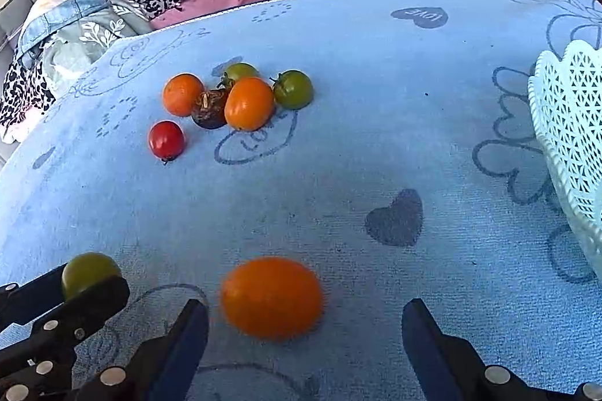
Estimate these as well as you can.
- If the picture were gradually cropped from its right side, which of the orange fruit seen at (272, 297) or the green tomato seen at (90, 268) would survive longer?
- The green tomato.
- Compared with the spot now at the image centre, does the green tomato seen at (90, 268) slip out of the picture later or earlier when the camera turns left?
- Later.
